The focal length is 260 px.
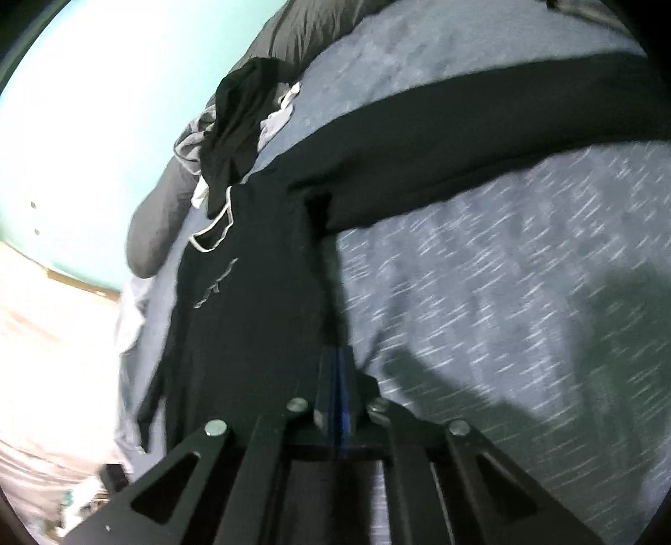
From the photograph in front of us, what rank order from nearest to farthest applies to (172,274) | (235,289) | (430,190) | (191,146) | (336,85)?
(430,190)
(235,289)
(336,85)
(191,146)
(172,274)

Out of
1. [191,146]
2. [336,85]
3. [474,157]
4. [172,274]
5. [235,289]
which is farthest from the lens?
[172,274]

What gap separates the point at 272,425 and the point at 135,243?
1303mm

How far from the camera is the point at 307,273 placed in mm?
188

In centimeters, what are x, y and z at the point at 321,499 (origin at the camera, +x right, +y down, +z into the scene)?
(-0.8, 13.1, 11.9)

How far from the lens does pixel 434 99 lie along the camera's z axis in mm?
150

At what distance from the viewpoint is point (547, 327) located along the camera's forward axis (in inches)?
3.21

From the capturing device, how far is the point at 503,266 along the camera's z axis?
10.6 cm

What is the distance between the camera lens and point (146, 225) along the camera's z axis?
0.90 m

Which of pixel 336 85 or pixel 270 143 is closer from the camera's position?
pixel 336 85

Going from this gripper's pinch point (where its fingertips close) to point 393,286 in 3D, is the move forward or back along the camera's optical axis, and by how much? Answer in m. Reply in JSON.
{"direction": "forward", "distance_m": 0.025}

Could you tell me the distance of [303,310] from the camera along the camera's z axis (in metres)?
0.18

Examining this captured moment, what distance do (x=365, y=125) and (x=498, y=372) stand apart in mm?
213

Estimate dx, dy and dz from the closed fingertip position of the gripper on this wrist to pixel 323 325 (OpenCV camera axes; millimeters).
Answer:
(-8, -11, 39)

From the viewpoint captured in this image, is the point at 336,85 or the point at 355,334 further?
the point at 336,85

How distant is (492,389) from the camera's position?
9.3 cm

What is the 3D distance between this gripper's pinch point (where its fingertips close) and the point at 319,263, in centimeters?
8.3

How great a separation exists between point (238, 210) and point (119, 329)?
145.9cm

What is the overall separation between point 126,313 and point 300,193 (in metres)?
1.54

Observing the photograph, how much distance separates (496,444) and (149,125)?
4.417 feet

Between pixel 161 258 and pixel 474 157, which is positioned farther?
pixel 161 258

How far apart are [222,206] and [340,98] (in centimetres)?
33.3

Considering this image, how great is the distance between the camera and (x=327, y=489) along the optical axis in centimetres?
12.2

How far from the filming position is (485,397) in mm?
94

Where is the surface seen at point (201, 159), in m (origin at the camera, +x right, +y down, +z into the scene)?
(-0.390, -0.379, 0.622)

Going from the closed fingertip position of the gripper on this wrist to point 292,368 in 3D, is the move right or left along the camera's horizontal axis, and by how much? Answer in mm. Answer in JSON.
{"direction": "left", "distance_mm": 31}

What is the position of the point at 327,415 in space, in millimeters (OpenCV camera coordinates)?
(-2, 42, 78)
